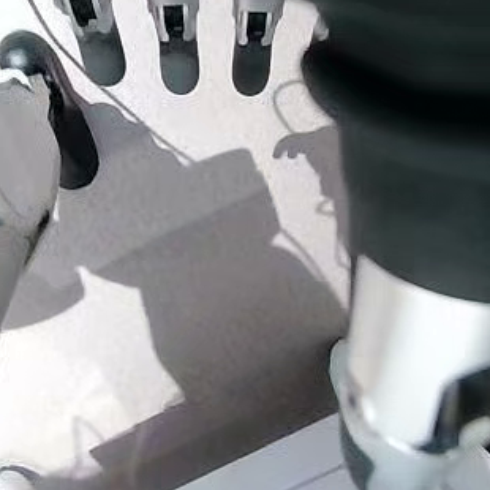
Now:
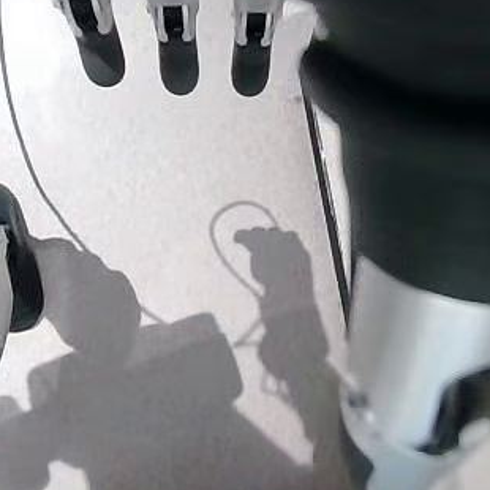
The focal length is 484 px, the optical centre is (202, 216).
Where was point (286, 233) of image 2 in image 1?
hidden
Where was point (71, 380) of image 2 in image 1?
[140, 236]
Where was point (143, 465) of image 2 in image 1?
[219, 308]
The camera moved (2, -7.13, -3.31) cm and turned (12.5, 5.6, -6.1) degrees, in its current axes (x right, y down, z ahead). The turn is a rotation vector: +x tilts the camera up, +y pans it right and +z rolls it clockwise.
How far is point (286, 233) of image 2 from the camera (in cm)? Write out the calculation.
Same point in image 1: hidden, so can't triangulate
Estimated depth ≈ 76.0 cm
